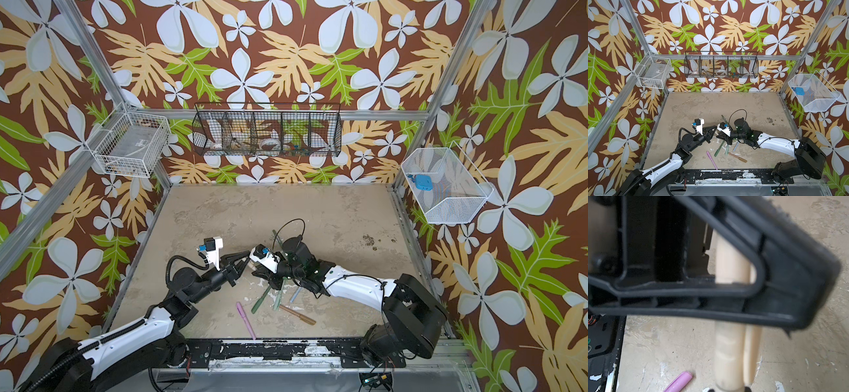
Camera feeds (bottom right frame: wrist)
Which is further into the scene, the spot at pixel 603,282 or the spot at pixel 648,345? Of the pair the spot at pixel 603,282 and the spot at pixel 648,345, the one farther out is the spot at pixel 648,345.
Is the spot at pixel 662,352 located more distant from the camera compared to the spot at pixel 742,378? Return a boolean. True
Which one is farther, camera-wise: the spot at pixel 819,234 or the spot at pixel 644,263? Looking at the spot at pixel 819,234 and the spot at pixel 644,263, the one further back is the spot at pixel 819,234.
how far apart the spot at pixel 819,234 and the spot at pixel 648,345 The real-world distance between the spot at pixel 819,234 and the spot at pixel 648,345 is approximately 40.9 cm.
